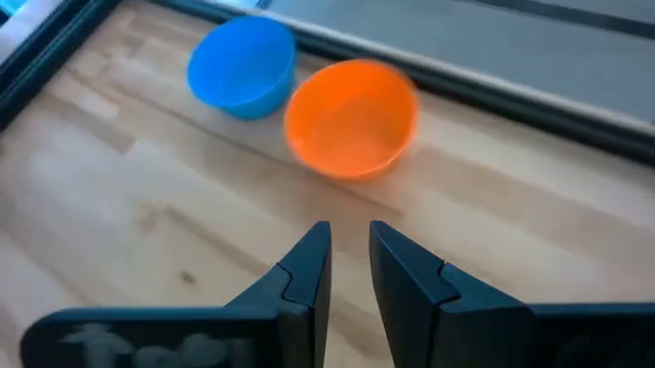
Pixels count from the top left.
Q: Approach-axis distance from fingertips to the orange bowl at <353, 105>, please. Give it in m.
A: 0.254m
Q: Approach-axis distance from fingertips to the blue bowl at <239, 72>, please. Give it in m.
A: 0.315m
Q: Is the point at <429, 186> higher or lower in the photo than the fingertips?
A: Higher
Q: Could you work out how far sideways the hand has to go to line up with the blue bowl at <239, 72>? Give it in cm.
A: 11.2cm to the left
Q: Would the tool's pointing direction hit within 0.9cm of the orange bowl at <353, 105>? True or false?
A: False
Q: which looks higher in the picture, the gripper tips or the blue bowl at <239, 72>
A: The blue bowl at <239, 72>
